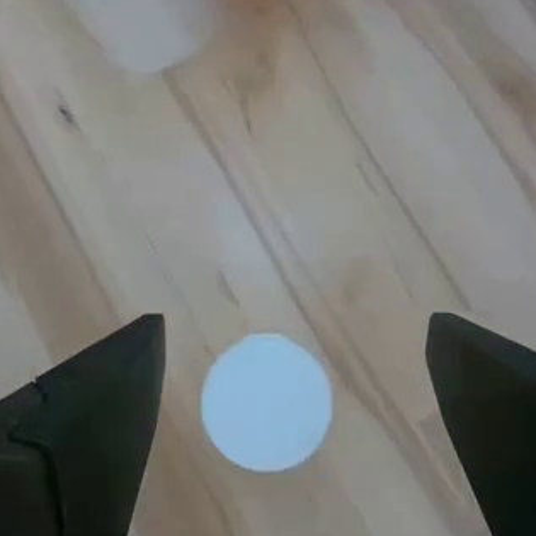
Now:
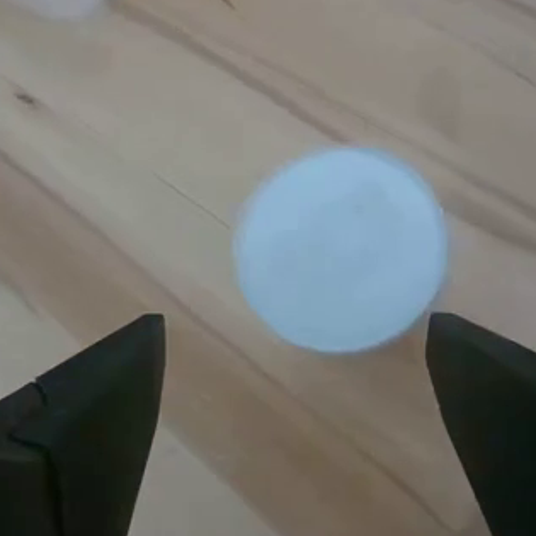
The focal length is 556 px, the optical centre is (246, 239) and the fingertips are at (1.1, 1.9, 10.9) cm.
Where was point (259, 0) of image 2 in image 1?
[271, 139]
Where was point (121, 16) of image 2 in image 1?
[168, 91]
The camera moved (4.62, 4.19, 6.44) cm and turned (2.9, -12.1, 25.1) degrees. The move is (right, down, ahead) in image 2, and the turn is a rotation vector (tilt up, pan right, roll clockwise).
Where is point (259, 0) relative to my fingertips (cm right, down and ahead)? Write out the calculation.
In image 1: (271, 139)
Lens distortion: small
Without the rotation = (271, 139) rotated by (-2.9, 12.1, -25.1) degrees = (347, 138)
Shift in y = 138 − 0 = 138 px
Pixels from centre = 138 − 239 = -101 px
Depth = (focal length × move down − pixels from centre × move ahead) / shift = (556 × 4.19 − (-101) × 6.44) / 138 = (2329.64 − (-650.44)) / 138 = 2980.08 / 138 = 21.6 cm
Right of the camera = (x − centre x) × depth / focal length = (259 − 246) × 21.6 / 556 = 0.5 cm
Down from the camera = (y − centre y) × depth / focal length = (0 − 239) × 21.6 / 556 = -9.3 cm
From the fingertips = (right, down, depth) − fingertips = (0.5, -9.3, 21.6) − (1.1, 1.9, 10.9) = (-0.6, -11.2, 10.7) cm
If I closed now, would that point be between the fingertips? no
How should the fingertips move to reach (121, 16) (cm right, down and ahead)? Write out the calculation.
In image 1: (168, 91)
Lens distortion: small
Without the rotation = (168, 91) rotated by (-2.9, 12.1, -25.1) degrees = (235, 143)
Shift in y = 143 − 16 = 127 px
Pixels from centre = 143 − 239 = -96 px
Depth = (focal length × move down − pixels from centre × move ahead) / shift = (556 × 4.19 − (-96) × 6.44) / 127 = (2329.64 − (-618.24)) / 127 = 2947.88 / 127 = 23.2 cm
Right of the camera = (x − centre x) × depth / focal length = (121 − 246) × 23.2 / 556 = -5.2 cm
Down from the camera = (y − centre y) × depth / focal length = (16 − 239) × 23.2 / 556 = -9.3 cm
From the fingertips = (right, down, depth) − fingertips = (-5.2, -9.3, 23.2) − (1.1, 1.9, 10.9) = (-6.3, -11.2, 12.3) cm
If I closed now, would that point be between the fingertips? no
